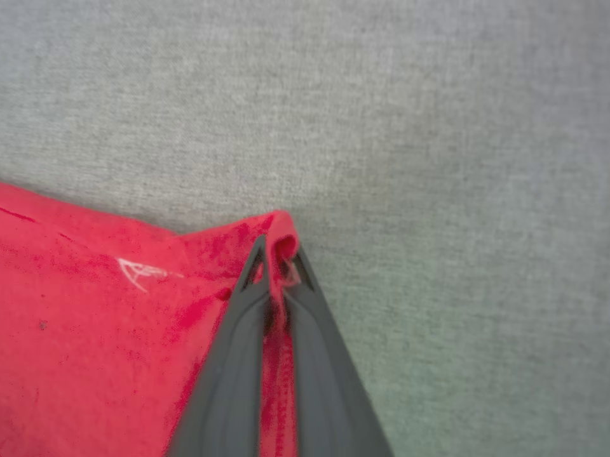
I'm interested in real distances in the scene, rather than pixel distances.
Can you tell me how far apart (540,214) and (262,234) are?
89 millimetres

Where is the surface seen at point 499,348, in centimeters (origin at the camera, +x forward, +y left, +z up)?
(10.4, -6.2, -3.8)

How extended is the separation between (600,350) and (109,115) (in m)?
0.19

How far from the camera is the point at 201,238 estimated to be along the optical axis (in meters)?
0.10

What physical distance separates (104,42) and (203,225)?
9.1 centimetres

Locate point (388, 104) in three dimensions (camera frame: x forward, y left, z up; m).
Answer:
(0.109, -0.028, 0.043)

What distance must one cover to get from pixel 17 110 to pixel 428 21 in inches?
6.73

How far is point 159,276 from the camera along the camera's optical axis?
4.18 inches

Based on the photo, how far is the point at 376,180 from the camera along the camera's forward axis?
0.11 metres

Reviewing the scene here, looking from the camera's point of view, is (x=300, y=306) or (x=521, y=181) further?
(x=521, y=181)

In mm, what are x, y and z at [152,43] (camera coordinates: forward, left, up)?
(117, 61, 75)

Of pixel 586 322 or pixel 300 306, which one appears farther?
pixel 586 322

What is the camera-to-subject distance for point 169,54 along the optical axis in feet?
0.38

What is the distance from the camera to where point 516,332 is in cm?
10.4

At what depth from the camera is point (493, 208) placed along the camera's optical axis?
4.15 inches

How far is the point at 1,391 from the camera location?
107 mm

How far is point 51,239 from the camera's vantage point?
108 mm

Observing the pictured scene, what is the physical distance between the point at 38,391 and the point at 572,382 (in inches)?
7.38

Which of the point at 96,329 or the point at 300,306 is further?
the point at 96,329

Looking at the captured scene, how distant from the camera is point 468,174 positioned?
10.6cm

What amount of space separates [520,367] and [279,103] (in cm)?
11.9
